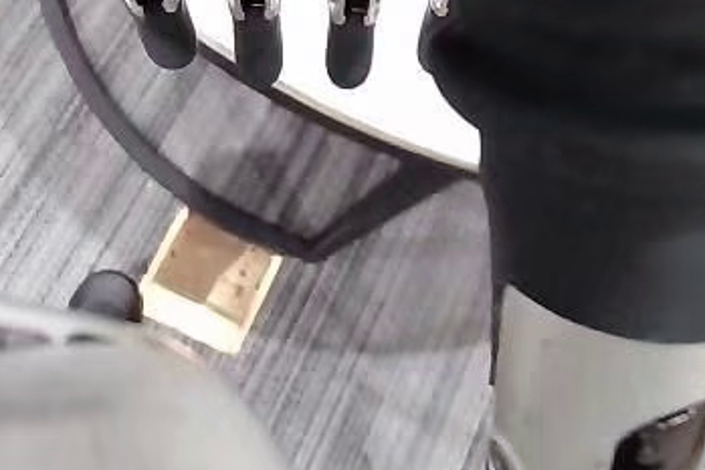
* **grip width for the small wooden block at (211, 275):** 114 millimetres
